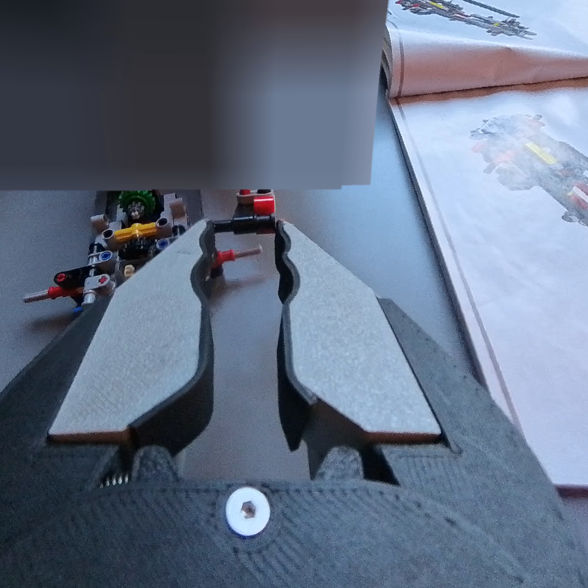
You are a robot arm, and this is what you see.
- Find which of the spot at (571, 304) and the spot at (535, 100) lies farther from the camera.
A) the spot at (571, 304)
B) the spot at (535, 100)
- B
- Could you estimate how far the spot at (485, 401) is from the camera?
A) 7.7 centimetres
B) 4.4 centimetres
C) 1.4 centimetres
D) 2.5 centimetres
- A
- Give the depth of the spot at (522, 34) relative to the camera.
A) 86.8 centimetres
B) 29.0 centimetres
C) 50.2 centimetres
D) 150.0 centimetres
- B
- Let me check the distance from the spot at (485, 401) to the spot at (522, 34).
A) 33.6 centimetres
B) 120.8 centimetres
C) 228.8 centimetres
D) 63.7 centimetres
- A
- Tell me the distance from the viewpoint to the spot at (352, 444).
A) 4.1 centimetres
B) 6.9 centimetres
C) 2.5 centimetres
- B
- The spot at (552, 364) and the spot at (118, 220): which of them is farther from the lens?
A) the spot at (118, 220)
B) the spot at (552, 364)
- A
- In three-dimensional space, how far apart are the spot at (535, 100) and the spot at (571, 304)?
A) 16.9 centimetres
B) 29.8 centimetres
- A
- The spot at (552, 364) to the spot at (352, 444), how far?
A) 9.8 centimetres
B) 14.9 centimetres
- B
